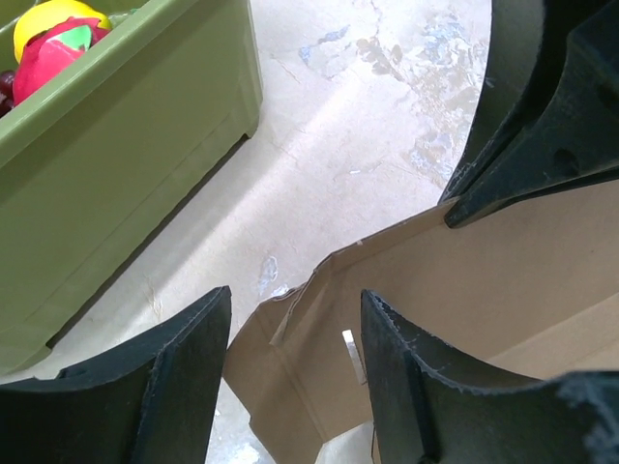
How far away from the viewer does the surface at <408, 85> sit? I need it in centimeters.
Answer:
about 37.2 centimetres
Determine whether the surface at <239, 39> is positioned at a distance of less than 50 centimetres from the camera. (yes/no)
Answer:
yes
dist the surface at <26, 49> to the surface at <276, 218>? I need it in centimeters.
Answer:
about 21.2 centimetres
depth from camera for the surface at <26, 49>
I need it in centimeters.
Answer:
about 25.9 centimetres
More than 30 centimetres between the camera and the surface at <131, 19>? (yes/no)
Answer:
no
I'd like the distance from the camera to the surface at <276, 218>. I need it in centimeters.
Answer:
about 31.9 centimetres
depth from camera for the surface at <291, 14>
I need it in centimeters.
Answer:
about 42.6 centimetres
